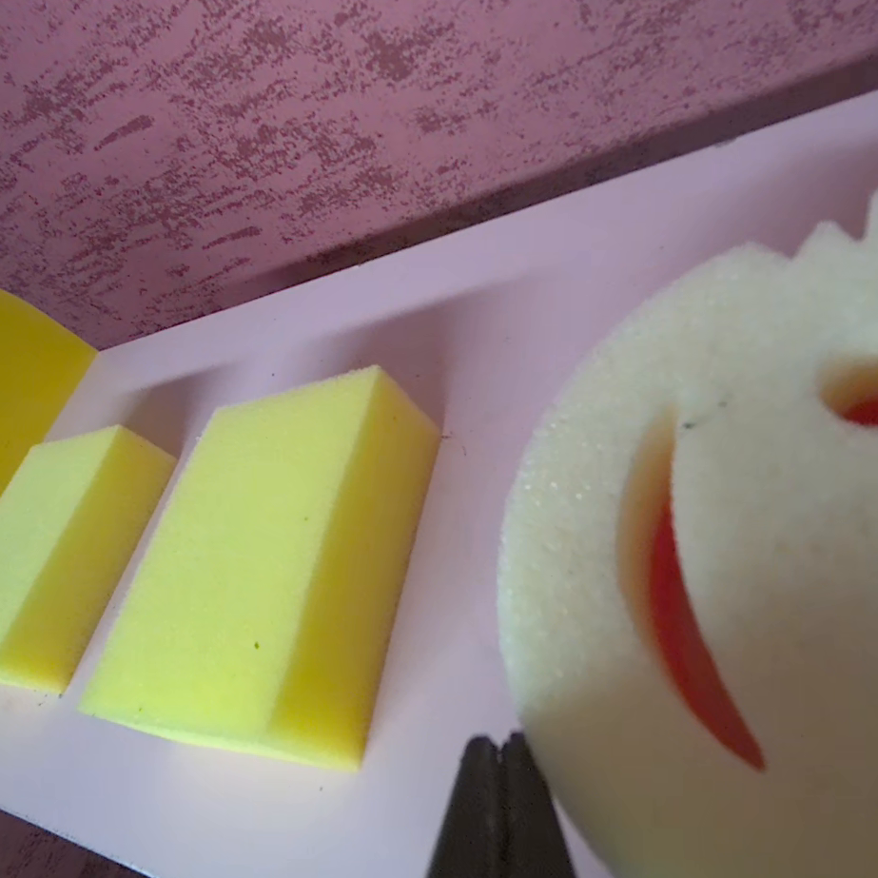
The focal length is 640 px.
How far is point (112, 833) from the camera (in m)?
0.174
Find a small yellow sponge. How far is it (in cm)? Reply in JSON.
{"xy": [243, 656], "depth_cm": 14.0}
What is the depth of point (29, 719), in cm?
22.1
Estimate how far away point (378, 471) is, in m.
0.165
